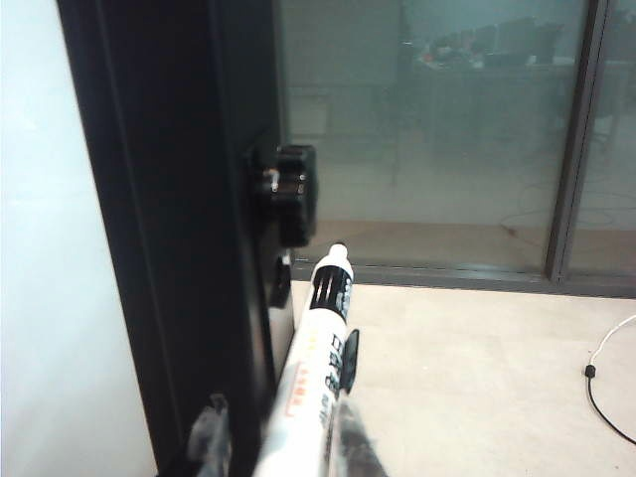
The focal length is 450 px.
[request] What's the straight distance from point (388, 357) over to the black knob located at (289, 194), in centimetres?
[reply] ~142 cm
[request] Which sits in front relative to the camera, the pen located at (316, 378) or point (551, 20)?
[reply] the pen located at (316, 378)
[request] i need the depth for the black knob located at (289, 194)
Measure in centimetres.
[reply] ~8 cm
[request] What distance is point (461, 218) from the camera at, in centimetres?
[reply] ~176 cm
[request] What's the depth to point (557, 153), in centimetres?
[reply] ~164 cm
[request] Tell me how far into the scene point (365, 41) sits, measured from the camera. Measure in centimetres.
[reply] ~154 cm
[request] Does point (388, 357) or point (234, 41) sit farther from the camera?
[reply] point (388, 357)
